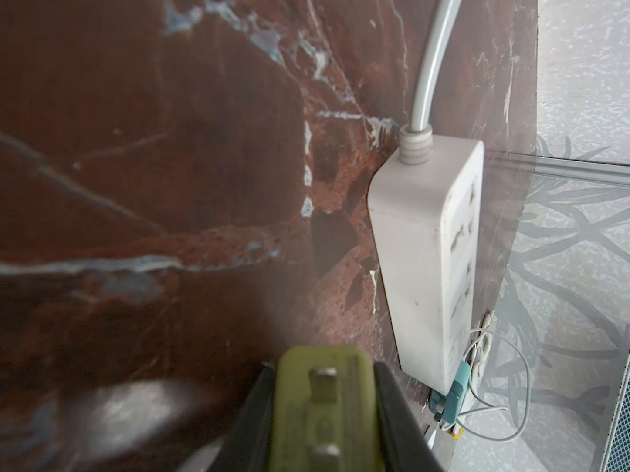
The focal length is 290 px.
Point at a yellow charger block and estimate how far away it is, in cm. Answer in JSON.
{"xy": [324, 426], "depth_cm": 7.3}
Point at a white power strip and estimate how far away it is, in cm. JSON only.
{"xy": [423, 198], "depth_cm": 10.7}
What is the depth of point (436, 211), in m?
0.10
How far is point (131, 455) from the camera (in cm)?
6.6
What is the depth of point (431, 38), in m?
0.09
